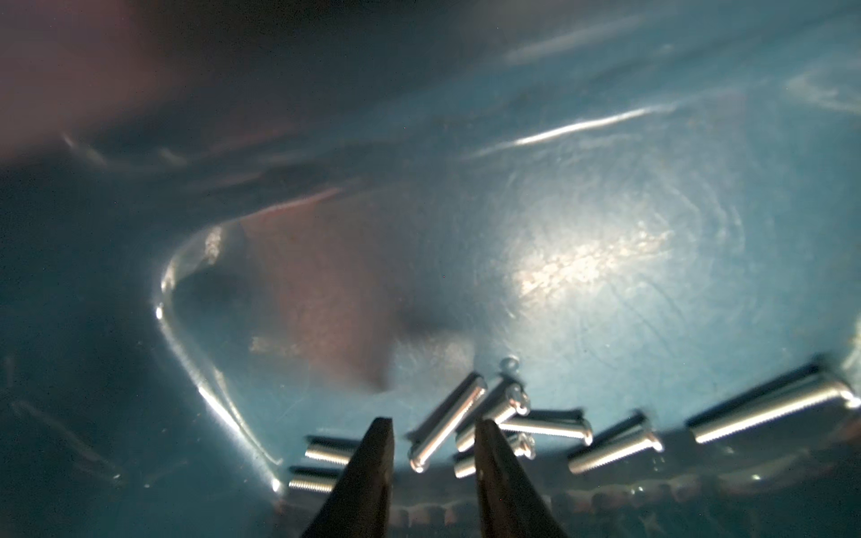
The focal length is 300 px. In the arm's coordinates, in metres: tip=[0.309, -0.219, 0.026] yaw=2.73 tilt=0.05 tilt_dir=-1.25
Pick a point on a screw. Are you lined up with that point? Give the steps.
Screw: pixel (423, 449)
Where the gripper would land: (432, 398)
Offset right in the image: about -0.004 m
Offset up in the image: about -0.027 m
Image right, in the arm's axes = (cos(yaw), sin(yaw)) = (cos(2.73), sin(2.73)) = (-0.916, 0.400)
Image up, in the arm's axes = (-sin(yaw), cos(yaw)) = (-0.400, -0.916)
Move = offset right * image right + offset up * image up = -0.004 * (-0.916, 0.400) + (-0.027) * (-0.400, -0.916) = (0.014, 0.023) m
Goal = tip + move = (0.309, -0.219) + (0.014, 0.023) = (0.323, -0.196) m
Distance to move = sqrt(0.014^2 + 0.023^2) = 0.027 m
Lined up (within 0.02 m)? 0.027 >= 0.02, so no
